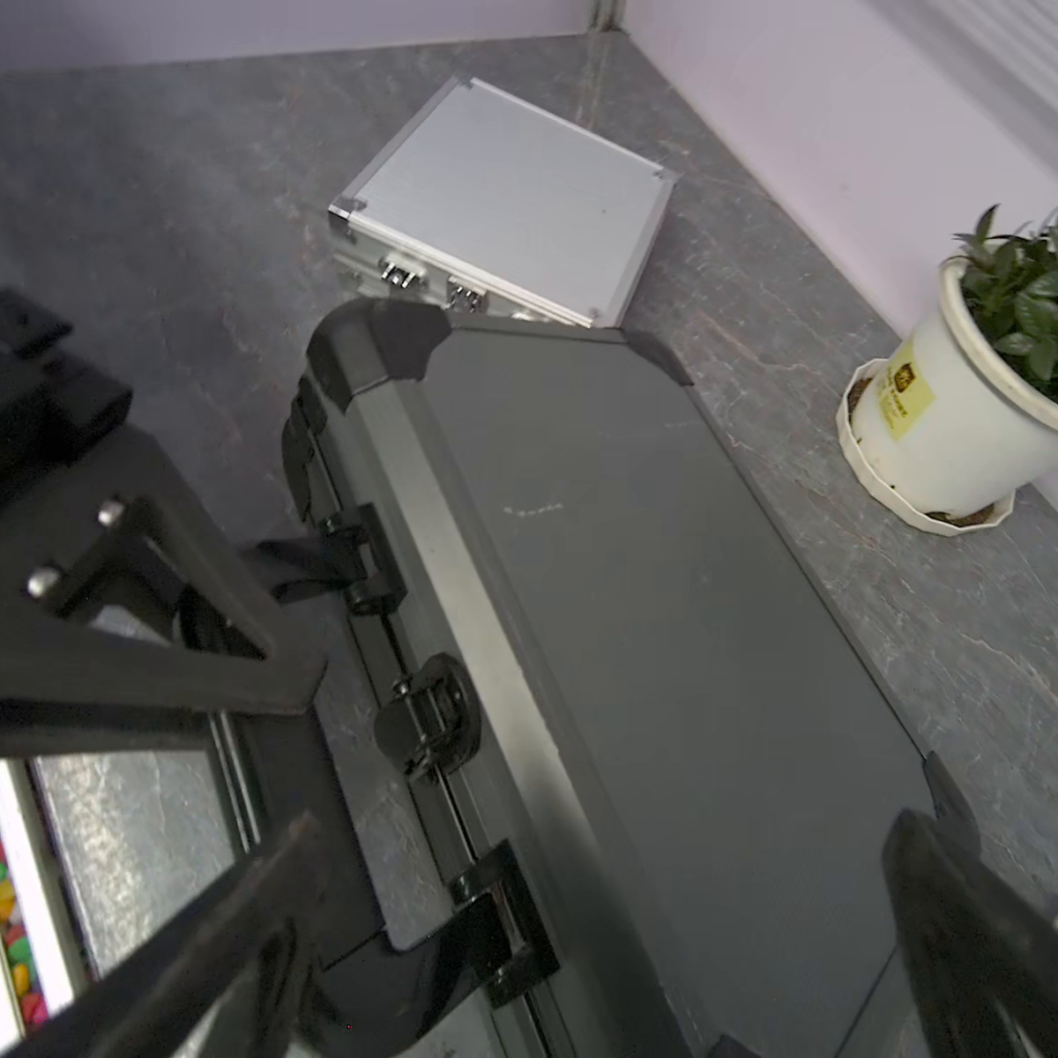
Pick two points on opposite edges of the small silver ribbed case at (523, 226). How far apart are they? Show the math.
True size ≈ 20.8 cm
Edges: (368, 164), (640, 273)
Size in the image = √((640 − 368)² + (273 − 164)²) = 293 px
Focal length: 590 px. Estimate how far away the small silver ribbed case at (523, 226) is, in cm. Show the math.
Depth = focal length × true size ÷ size in the image = 590 × 20.8 ÷ 293 = 41.9 cm
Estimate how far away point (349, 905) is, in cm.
14.9
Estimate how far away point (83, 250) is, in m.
0.403
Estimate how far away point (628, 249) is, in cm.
45.1
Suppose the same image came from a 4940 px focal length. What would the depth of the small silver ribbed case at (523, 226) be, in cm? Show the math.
Depth = focal length × true size ÷ size in the image = 4940 × 20.8 ÷ 293 = 350.7 cm
